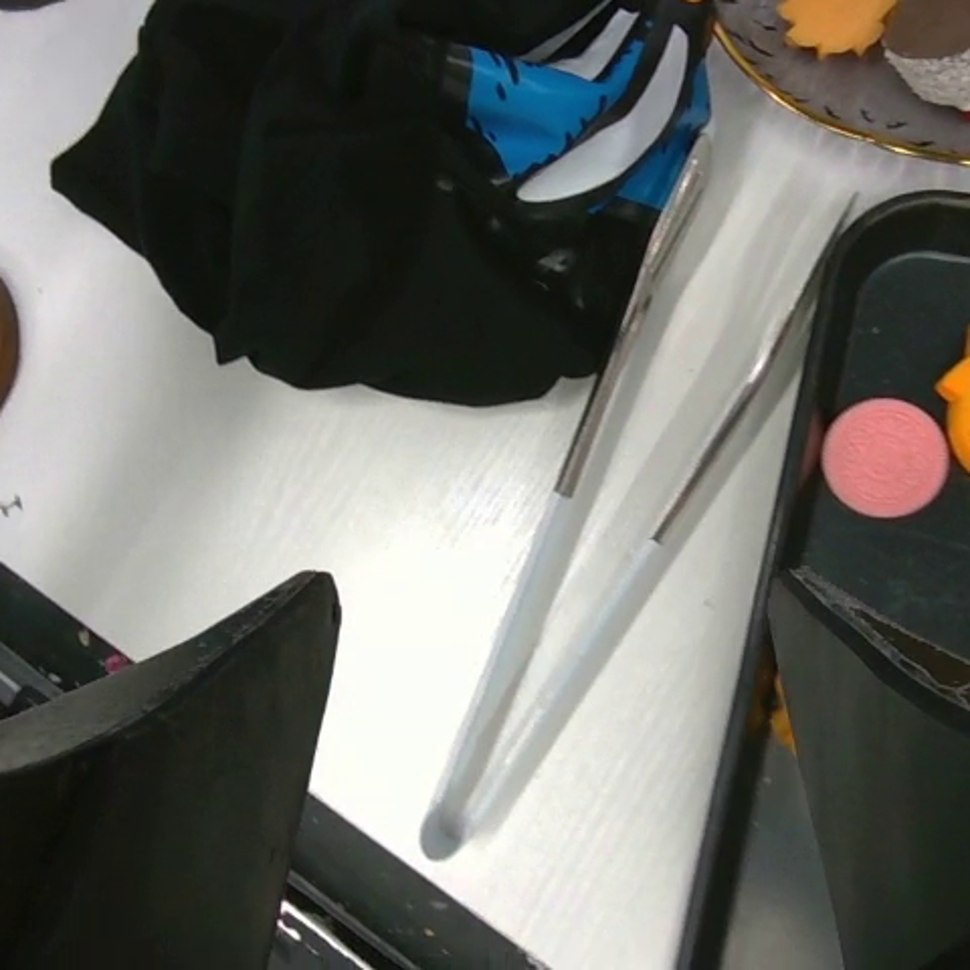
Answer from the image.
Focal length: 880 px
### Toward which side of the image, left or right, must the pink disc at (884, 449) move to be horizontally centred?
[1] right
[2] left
[2] left

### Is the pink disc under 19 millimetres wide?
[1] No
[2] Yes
[1] No

